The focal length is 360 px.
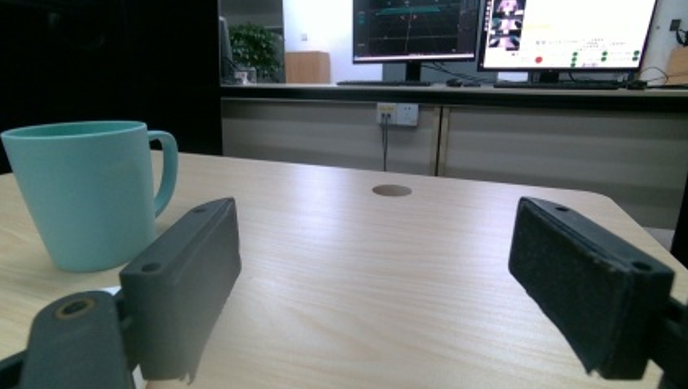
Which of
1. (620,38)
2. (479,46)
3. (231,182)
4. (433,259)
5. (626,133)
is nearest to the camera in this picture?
(433,259)

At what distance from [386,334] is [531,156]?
1.28m

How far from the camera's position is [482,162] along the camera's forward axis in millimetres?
1357

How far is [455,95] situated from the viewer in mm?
1255

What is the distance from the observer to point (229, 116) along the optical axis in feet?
5.68

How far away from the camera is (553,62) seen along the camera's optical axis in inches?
56.37

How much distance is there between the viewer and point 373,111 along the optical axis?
4.827 ft

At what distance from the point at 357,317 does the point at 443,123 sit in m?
1.27

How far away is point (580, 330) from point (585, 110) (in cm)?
135.2

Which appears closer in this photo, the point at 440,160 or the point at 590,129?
the point at 590,129

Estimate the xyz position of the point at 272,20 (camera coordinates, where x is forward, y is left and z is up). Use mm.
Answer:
(3522, 714, 1733)

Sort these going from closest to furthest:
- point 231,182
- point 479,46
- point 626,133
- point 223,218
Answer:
point 223,218 → point 231,182 → point 626,133 → point 479,46

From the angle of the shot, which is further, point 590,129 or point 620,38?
point 620,38

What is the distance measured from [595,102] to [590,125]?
0.09 meters

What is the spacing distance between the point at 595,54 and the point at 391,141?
84.8cm

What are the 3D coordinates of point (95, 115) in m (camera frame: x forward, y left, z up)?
(1.016, 0.715, 0.228)

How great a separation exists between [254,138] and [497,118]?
1083 millimetres

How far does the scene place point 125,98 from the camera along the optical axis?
107.0 cm

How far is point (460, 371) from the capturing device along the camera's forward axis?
172 mm

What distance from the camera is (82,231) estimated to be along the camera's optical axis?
246 mm

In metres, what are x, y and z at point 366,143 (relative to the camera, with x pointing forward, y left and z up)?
(1.524, -0.099, 0.220)

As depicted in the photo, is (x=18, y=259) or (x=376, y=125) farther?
(x=376, y=125)

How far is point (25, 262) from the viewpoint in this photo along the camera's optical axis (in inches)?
10.73
